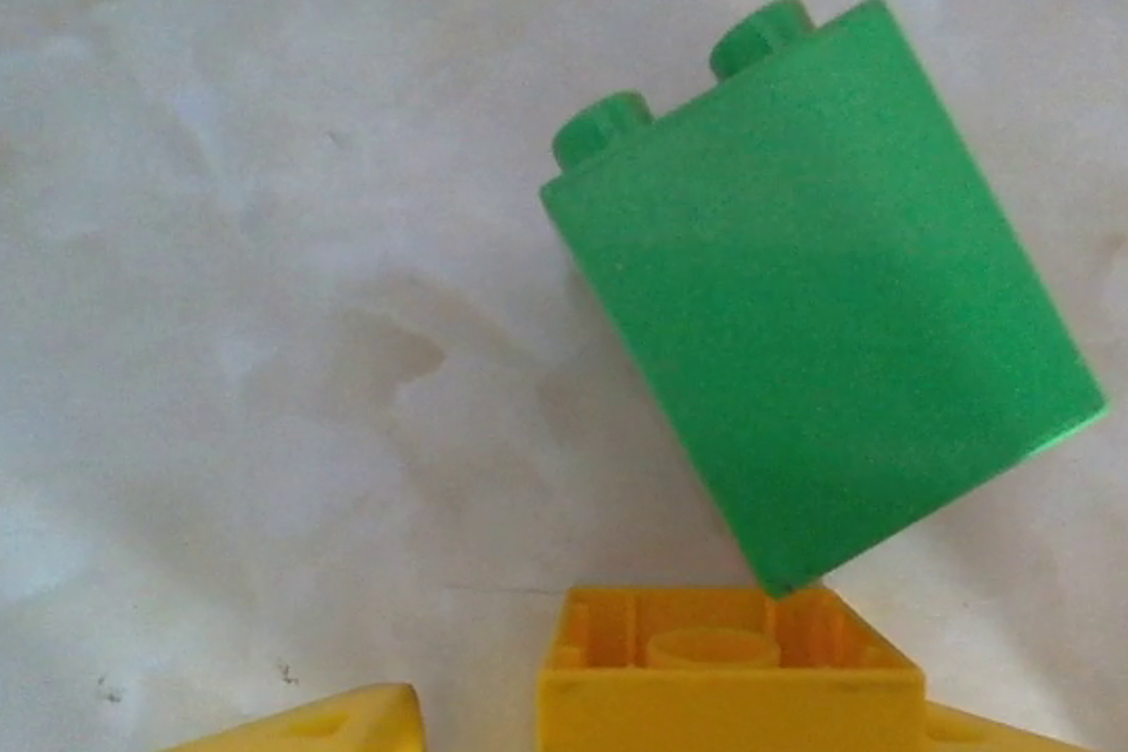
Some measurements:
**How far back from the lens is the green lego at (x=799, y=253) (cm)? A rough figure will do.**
6

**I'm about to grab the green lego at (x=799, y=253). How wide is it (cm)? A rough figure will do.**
3

